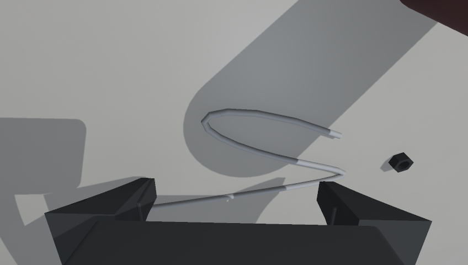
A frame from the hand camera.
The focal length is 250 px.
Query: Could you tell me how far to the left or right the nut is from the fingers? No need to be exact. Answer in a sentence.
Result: In the left-right direction, the nut is displaced from the claw by 5 inches to the right.
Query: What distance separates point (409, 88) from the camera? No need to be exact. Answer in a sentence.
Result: From the look of it, point (409, 88) is 6 inches from the camera.
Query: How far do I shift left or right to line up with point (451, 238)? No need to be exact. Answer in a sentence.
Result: The left/right gap between the gripper fingers and point (451, 238) measures 10 inches to the right.
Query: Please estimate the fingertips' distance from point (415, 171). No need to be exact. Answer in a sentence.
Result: Point (415, 171) is located 6 inches from the end effector's fingertips.
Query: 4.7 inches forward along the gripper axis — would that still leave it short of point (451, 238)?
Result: no
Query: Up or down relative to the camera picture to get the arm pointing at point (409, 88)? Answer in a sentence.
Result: Judging by the wrist camera, the tool tip reaches alignment with point (409, 88) by moving up.
